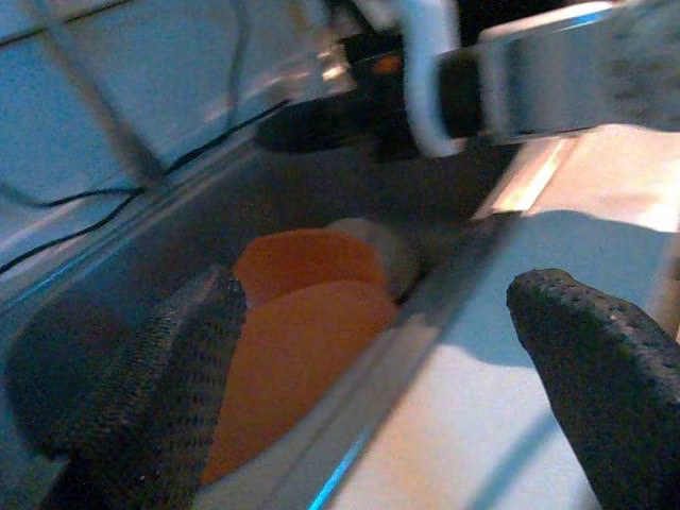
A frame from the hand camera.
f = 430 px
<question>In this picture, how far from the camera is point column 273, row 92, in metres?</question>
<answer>Estimated at 0.666 metres.</answer>
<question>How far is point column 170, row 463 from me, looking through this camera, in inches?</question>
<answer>About 2.6 inches from the camera.</answer>
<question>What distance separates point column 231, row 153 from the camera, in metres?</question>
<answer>Point column 231, row 153 sits about 0.559 metres away.</answer>
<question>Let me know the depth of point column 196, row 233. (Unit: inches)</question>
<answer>I'd estimate 20.1 inches.</answer>
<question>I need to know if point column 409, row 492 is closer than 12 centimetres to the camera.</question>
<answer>nope</answer>
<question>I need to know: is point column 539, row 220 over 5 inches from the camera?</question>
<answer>yep</answer>
